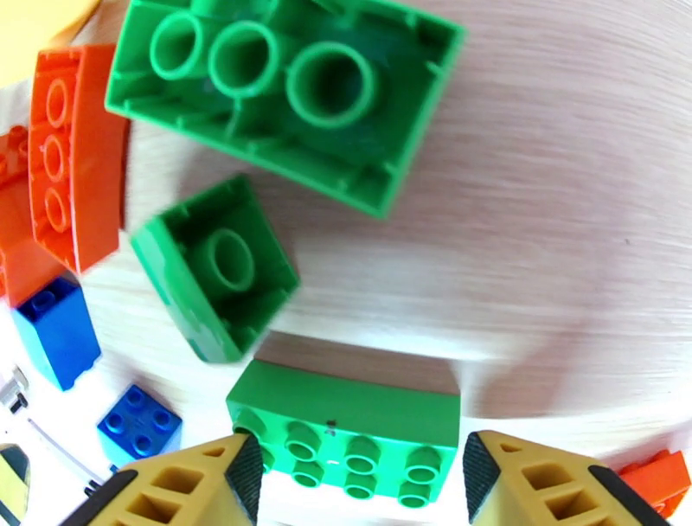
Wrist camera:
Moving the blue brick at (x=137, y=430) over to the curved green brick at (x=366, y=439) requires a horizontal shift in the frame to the right.
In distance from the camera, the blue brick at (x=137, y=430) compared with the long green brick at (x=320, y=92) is farther.
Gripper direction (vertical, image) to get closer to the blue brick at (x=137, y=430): down.
